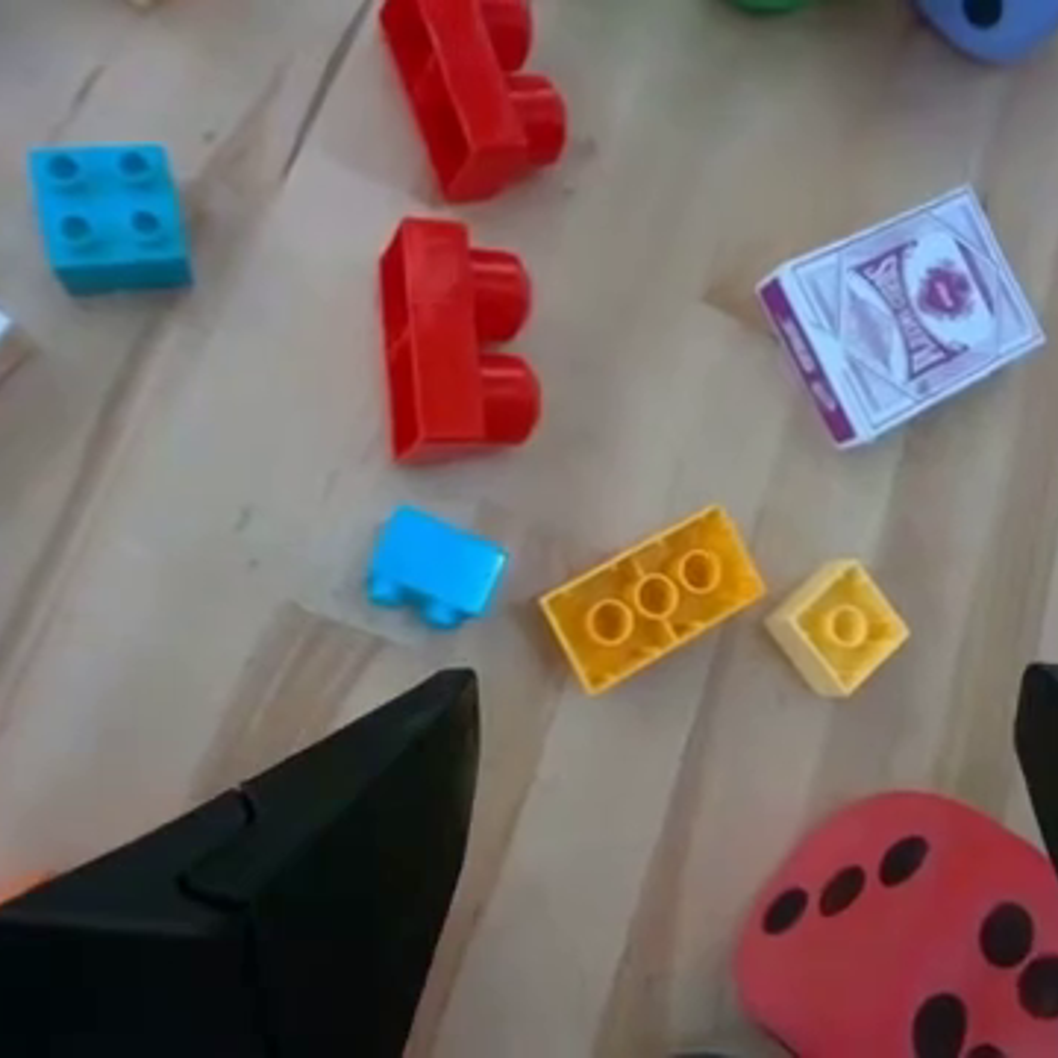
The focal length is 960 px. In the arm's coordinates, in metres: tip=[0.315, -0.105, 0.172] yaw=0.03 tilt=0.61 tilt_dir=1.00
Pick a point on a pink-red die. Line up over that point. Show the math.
Pink-red die: pixel (927, 936)
Going straight down, the gripper lands at: (477, 687)
Gap right in the image ≈ 0.101 m
Gap up in the image ≈ -0.062 m
Image right, in the arm's axes = (cos(yaw), sin(yaw)) = (cos(0.03), sin(0.03)) = (1.000, 0.030)
Image up, in the arm's axes = (-sin(yaw), cos(yaw)) = (-0.030, 1.000)
Move = gap right * image right + gap up * image up = 0.101 * (1.000, 0.030) + (-0.062) * (-0.030, 1.000) = (0.103, -0.059) m
Target = tip + move = (0.315, -0.105) + (0.103, -0.059) = (0.418, -0.164) m
Length of the move = sqrt(0.103^2 + (-0.059)^2) = 0.119 m
Lined up already (within 0.02 m)? 0.119 >= 0.02, so no
